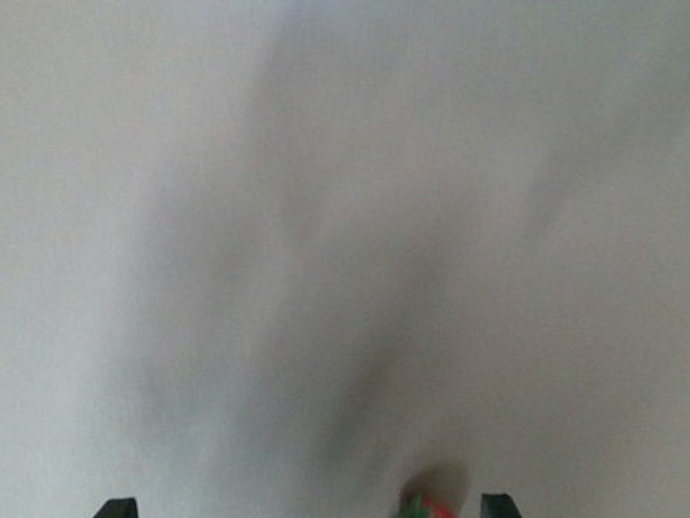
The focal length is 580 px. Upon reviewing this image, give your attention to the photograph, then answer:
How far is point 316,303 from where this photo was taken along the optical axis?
0.797 ft

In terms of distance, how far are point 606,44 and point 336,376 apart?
168mm

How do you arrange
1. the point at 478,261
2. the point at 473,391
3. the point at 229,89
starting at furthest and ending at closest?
the point at 473,391, the point at 478,261, the point at 229,89

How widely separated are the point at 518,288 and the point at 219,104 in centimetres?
14.0

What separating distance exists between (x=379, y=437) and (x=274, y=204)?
118 mm

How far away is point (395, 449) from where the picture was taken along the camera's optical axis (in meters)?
0.267

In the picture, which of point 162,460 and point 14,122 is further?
point 162,460

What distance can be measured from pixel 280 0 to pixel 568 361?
187 mm

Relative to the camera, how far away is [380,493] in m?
0.273

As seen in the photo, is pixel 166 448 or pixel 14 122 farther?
pixel 166 448

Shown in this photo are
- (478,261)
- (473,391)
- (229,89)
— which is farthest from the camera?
(473,391)

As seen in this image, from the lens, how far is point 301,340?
24.9 cm

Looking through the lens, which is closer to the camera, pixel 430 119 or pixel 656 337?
pixel 430 119

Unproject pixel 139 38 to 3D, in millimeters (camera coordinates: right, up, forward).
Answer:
(-73, 78, 210)

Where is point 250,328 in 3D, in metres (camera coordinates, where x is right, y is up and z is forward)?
(-0.040, -0.030, 0.247)

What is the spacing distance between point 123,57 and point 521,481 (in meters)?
0.252

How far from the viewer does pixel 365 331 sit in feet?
0.813

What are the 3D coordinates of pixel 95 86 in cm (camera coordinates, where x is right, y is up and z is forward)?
(-9.1, 6.3, 21.5)

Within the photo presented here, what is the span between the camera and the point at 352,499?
275 mm

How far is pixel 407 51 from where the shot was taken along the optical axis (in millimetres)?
212

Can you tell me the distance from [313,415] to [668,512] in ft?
0.607

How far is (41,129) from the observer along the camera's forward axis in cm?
22.0

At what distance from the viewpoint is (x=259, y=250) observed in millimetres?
235
